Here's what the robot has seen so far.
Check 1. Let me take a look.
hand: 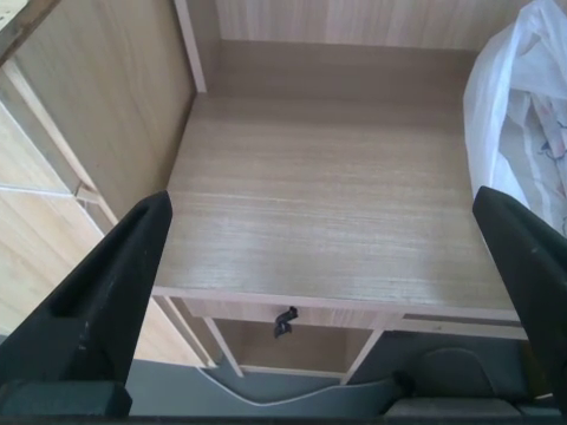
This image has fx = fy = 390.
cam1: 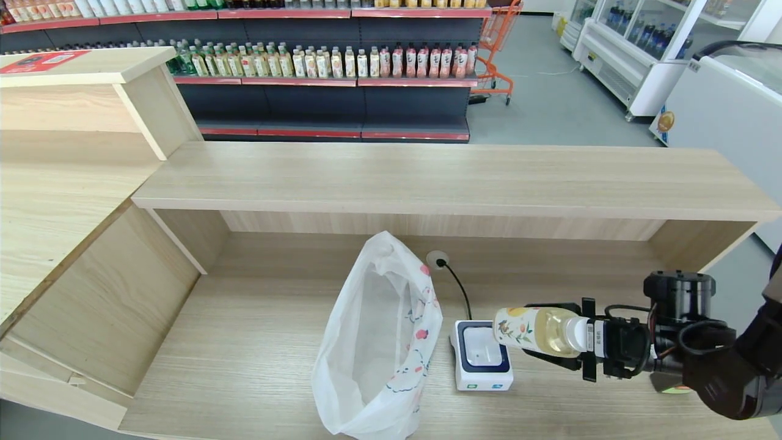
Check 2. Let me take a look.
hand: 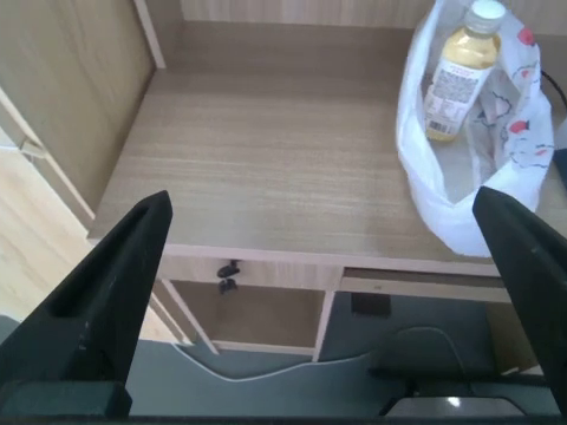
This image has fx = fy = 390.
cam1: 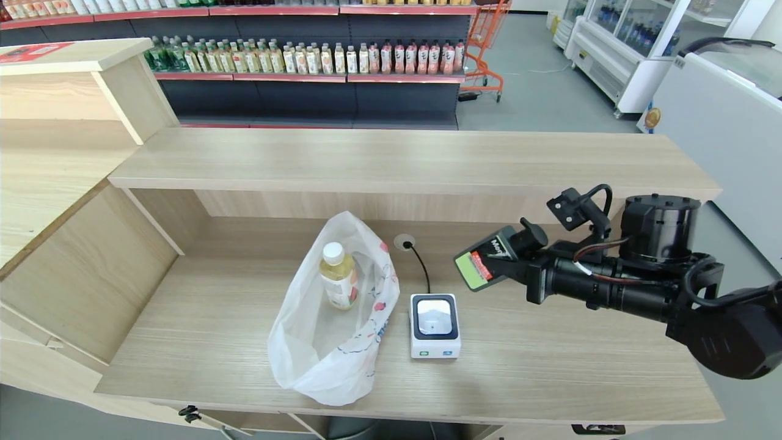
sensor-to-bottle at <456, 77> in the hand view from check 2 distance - 47.9 cm
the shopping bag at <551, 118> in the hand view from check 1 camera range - 55.5 cm
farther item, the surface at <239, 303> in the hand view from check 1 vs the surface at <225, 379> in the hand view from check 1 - the surface at <225, 379> in the hand view from check 1
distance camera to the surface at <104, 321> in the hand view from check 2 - 8.5 cm
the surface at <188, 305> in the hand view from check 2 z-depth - 76.7 cm
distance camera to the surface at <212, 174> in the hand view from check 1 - 53.0 cm
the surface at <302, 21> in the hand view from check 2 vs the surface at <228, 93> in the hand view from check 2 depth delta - 9.8 cm
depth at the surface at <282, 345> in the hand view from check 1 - 99.4 cm
